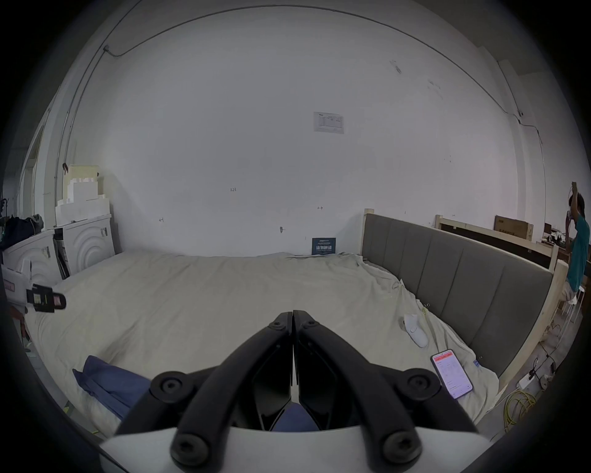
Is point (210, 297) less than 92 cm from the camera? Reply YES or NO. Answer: YES
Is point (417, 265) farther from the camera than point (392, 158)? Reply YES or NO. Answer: NO
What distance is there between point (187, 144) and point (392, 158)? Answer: 158.6 cm
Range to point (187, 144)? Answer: 103.4 cm
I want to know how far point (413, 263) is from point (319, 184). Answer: 80.7 cm
